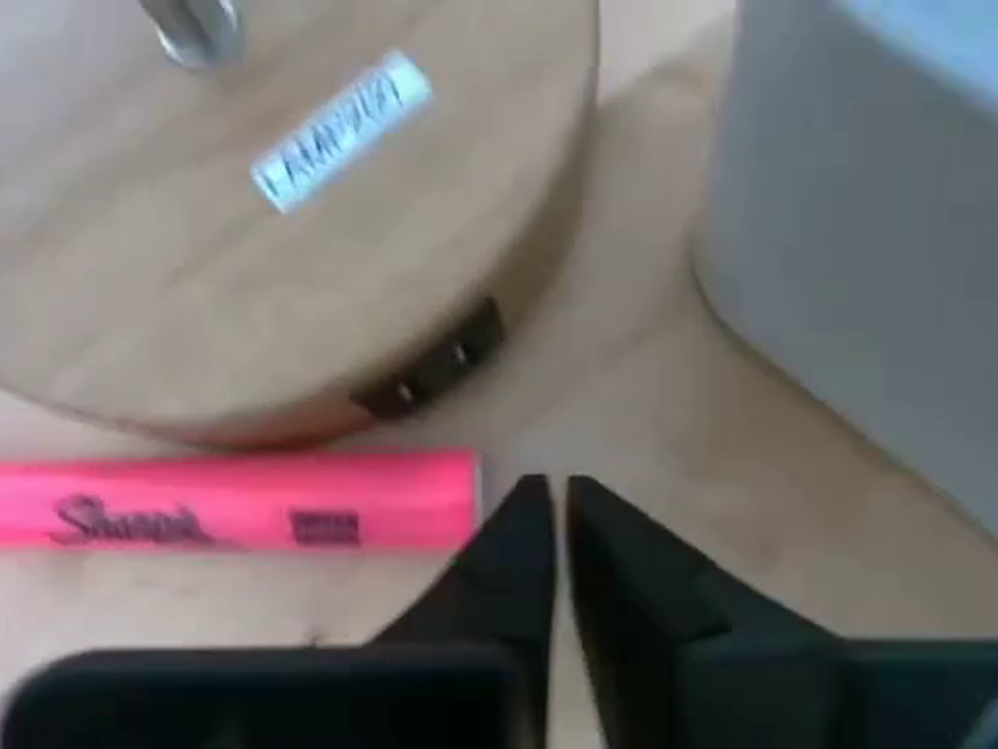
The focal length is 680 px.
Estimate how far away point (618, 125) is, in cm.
14.3
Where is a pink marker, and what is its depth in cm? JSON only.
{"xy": [161, 510], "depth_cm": 11.9}
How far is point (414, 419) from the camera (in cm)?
13.1
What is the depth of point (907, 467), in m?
0.112
